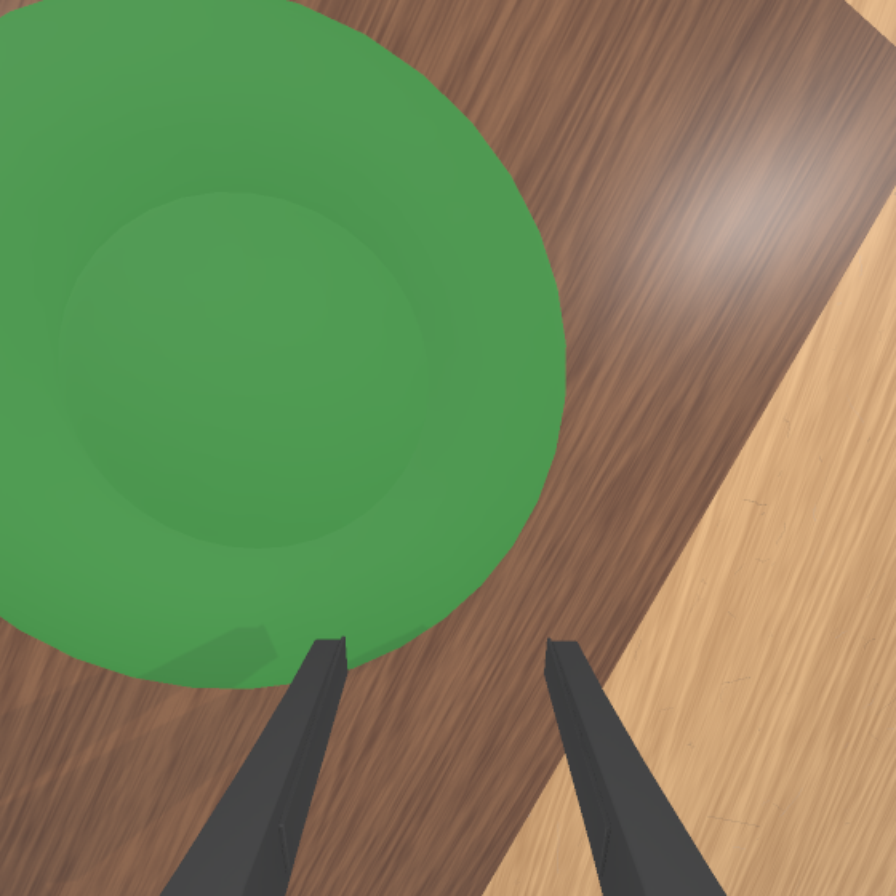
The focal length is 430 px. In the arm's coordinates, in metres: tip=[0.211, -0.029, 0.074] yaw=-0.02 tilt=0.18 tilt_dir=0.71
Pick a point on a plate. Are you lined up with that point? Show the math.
Plate: at (255, 341)
Spot straight below the gripper: (434, 597)
Gap right in the image ≈ -0.055 m
Gap up in the image ≈ 0.083 m
Image right, in the arm's axes = (cos(yaw), sin(yaw)) = (cos(-0.02), sin(-0.02)) = (1.000, -0.020)
Image up, in the arm's axes = (-sin(yaw), cos(yaw)) = (0.020, 1.000)
Move = gap right × image right + gap up × image up = -0.055 × (1.000, -0.020) + 0.083 × (0.020, 1.000) = (-0.053, 0.084) m
Target = tip + move = (0.211, -0.029) + (-0.053, 0.084) = (0.158, 0.055) m
Distance to move = √((-0.053)² + 0.084²) = 0.099 m
Lined up (within 0.02 m)? 0.099 ≥ 0.02, so no
